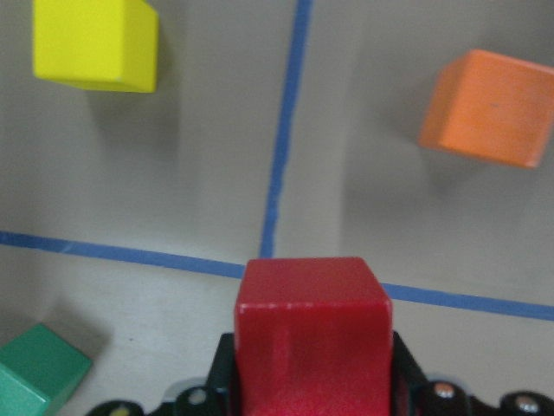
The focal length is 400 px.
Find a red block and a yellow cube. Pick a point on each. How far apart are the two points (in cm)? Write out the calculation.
Red block: at (314, 316), depth: about 12.9 cm
Yellow cube: at (93, 43), depth: about 20.1 cm
Difference in the image plane: about 15.7 cm
Depth difference = 20.1 - 12.9 = 7.2 cm
Total distance = sqrt(difference in the image plane^2 + depth difference^2) = sqrt(15.7^2 + 7.2^2) = 17.3 cm
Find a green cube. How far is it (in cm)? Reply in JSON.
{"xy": [43, 368], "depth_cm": 25.8}
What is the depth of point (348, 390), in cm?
13.2
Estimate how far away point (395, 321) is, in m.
0.264
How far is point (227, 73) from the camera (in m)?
0.246
